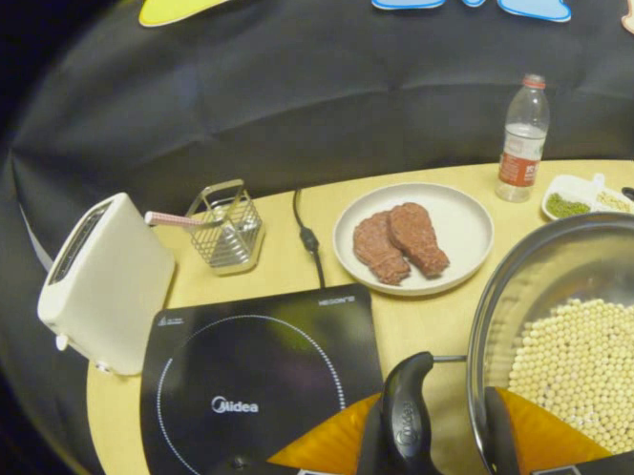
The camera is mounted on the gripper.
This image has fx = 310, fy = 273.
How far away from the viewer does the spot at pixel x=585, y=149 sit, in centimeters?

42.5 cm

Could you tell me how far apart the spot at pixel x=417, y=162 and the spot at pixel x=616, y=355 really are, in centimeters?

47.2 cm

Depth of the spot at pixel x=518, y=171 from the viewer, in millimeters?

354 mm

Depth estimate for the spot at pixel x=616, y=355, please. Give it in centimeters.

12.4 cm

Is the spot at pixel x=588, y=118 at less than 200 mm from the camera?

no

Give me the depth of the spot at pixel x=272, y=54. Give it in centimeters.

38.6 cm

